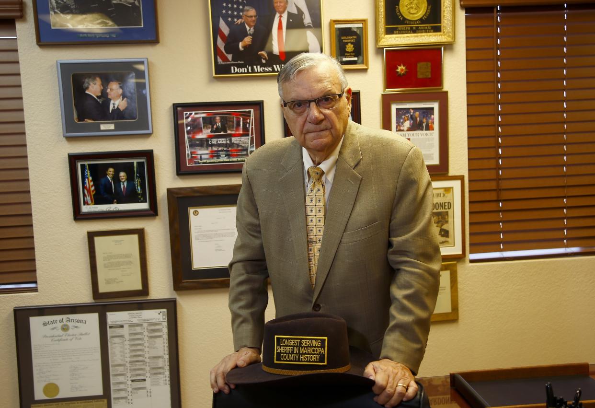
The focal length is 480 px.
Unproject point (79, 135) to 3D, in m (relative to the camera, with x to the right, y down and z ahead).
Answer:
(-0.99, -0.31, 2.20)

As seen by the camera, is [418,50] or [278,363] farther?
[418,50]

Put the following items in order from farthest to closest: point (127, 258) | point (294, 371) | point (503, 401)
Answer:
point (127, 258) > point (503, 401) > point (294, 371)

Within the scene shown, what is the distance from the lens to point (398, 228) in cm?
134

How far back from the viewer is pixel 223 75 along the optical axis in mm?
2229

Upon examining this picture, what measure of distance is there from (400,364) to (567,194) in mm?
1784

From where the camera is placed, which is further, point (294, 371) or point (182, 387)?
point (182, 387)

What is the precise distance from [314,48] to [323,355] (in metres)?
1.56

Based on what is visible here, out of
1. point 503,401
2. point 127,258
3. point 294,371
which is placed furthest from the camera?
point 127,258

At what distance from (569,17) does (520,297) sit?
56.5 inches

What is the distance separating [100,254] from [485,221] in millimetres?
1906

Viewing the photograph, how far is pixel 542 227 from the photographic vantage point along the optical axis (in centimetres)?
252

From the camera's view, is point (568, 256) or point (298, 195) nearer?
point (298, 195)

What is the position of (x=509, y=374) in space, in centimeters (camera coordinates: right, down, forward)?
(64, 52, 147)

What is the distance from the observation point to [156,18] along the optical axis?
2182mm

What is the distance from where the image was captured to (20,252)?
7.59 ft

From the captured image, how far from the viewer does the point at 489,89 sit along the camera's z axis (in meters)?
2.45

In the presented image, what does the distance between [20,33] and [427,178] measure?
6.24ft

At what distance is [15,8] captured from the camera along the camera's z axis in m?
2.11

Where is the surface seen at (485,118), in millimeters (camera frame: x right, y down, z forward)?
(951, -434, 2451)

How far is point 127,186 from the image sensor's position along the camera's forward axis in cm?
225

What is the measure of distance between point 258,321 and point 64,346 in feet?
4.39

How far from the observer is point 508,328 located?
246cm
